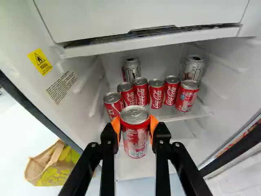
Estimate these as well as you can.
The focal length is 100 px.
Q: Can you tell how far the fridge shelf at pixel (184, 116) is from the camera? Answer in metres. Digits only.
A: 0.336
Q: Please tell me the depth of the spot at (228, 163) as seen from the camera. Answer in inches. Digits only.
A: 11.5
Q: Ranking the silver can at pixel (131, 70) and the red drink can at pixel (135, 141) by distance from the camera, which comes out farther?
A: silver can
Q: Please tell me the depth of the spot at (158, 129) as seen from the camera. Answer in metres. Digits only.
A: 0.137
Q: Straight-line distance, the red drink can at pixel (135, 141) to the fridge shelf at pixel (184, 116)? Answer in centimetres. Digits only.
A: 24.0
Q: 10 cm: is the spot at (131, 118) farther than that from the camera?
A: yes
